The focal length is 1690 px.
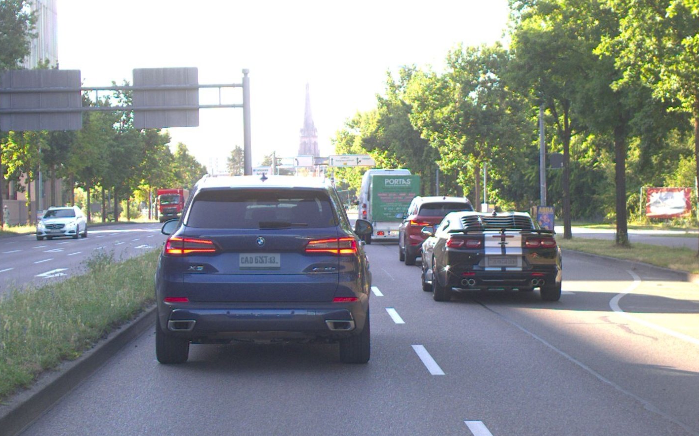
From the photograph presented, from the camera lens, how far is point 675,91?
120 feet

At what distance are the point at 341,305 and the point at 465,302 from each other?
1072cm

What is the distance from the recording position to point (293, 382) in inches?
562

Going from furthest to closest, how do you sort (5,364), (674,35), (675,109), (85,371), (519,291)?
(675,109) → (674,35) → (519,291) → (85,371) → (5,364)

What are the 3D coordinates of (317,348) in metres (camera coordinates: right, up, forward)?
(-0.28, -1.13, 14.72)

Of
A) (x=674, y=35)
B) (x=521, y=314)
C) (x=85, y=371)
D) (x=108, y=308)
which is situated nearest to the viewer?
(x=85, y=371)

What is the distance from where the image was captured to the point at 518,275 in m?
23.9

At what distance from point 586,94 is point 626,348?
3031 centimetres

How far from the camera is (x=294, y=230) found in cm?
1433

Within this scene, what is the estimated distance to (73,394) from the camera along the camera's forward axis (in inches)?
507

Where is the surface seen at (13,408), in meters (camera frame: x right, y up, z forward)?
(-2.20, -1.24, 11.06)

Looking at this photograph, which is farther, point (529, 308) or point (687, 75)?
point (687, 75)

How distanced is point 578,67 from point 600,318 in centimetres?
2652

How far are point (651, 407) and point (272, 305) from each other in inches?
132

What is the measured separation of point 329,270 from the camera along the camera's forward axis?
47.0ft

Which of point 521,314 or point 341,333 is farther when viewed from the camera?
point 521,314

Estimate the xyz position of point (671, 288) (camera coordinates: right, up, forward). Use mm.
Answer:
(5453, -1194, 28776)

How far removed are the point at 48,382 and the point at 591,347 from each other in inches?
276

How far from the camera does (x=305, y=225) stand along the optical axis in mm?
14774

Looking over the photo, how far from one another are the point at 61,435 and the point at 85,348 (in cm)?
359

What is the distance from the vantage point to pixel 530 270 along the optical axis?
78.3 ft

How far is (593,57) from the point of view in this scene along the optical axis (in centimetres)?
4713

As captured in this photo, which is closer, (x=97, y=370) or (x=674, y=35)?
(x=97, y=370)
